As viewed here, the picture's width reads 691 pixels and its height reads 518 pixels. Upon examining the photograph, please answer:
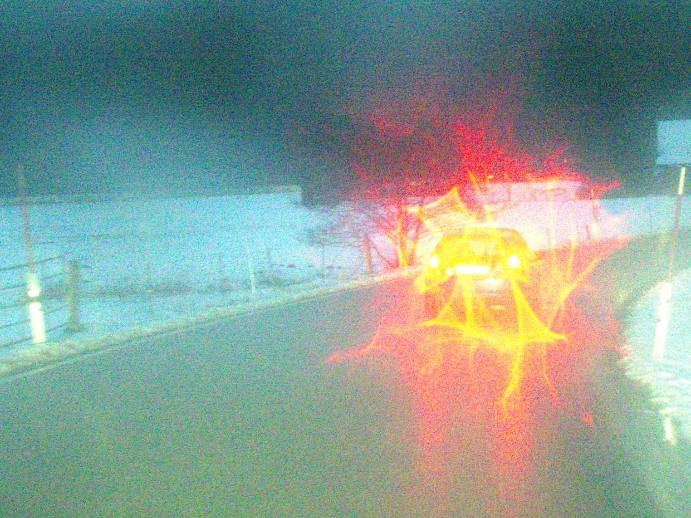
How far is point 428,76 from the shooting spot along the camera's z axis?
67.6 meters

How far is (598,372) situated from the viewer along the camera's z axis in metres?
18.0

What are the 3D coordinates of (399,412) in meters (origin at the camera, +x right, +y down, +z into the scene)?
(0.46, 1.30, 13.22)

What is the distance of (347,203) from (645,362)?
50.1 m

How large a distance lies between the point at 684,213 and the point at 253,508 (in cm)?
1029

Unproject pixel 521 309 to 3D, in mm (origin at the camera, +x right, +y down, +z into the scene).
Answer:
(2712, 775, 24000)

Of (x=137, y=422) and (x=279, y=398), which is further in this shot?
(x=279, y=398)

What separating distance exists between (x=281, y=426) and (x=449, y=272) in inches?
481

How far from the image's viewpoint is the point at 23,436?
11460mm

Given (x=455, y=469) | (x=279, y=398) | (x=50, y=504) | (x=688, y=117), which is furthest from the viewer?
(x=688, y=117)

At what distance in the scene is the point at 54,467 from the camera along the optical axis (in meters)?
9.83

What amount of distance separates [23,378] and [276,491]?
6969mm

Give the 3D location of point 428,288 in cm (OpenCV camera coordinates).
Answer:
(129, 45, 2424)

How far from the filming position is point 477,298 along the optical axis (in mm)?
24059

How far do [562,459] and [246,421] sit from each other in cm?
298

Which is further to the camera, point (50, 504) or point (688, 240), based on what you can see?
point (688, 240)

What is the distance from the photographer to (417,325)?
2411cm

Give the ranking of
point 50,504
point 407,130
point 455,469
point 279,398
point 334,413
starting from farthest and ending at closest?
point 407,130
point 279,398
point 334,413
point 455,469
point 50,504

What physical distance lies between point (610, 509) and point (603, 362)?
927cm

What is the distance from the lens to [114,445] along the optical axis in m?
10.9

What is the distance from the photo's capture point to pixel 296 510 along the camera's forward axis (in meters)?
8.71

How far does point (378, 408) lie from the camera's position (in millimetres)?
13462

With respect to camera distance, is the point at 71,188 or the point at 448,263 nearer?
the point at 71,188
